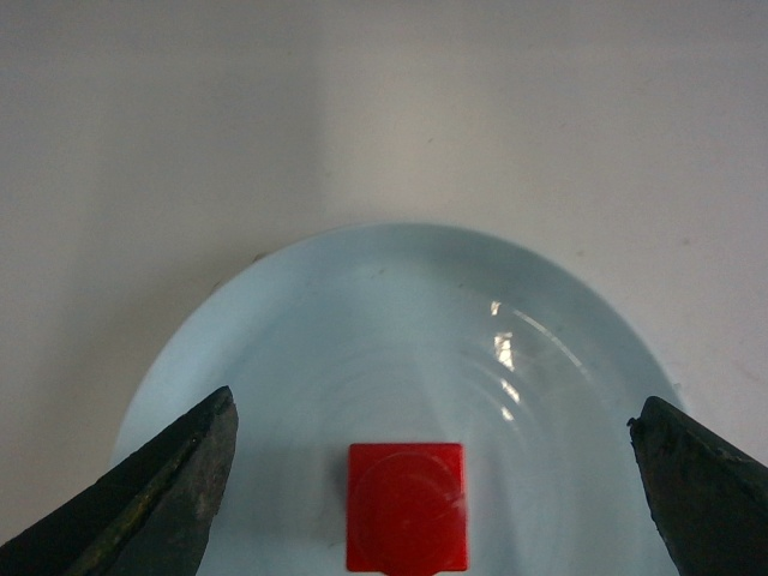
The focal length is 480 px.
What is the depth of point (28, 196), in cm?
20.2
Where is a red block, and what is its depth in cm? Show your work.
Pixel: (407, 508)
Endpoints: (347, 509), (466, 509)
Apparent size = 466 - 347 = 119 px
Actual size: about 2.8 cm
Distance from the camera = focal length * actual size / apparent size = 480 * 2.8 / 119 = 11.3 cm
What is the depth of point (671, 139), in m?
0.215
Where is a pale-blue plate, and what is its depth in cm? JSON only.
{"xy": [396, 312], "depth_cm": 17.9}
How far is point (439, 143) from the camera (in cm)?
21.2
